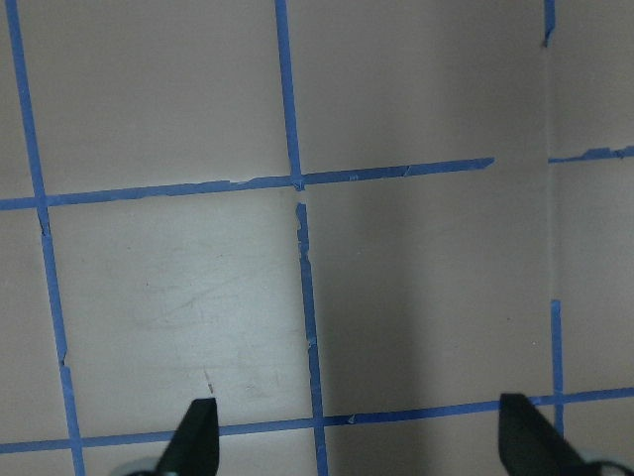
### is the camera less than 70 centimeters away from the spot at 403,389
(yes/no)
yes

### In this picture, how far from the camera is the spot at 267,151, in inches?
roughly 16.8 inches

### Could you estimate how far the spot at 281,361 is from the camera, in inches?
roughly 17.7 inches

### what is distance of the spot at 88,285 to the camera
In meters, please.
roughly 0.437 meters

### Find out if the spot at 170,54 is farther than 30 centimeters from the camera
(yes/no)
yes

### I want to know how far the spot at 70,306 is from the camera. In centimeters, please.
roughly 43.9 centimeters

